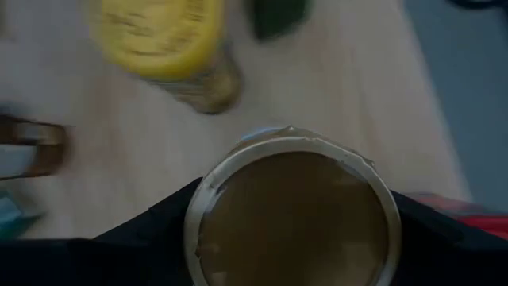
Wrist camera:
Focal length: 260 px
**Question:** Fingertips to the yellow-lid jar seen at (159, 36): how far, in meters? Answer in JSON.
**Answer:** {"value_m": 0.076}

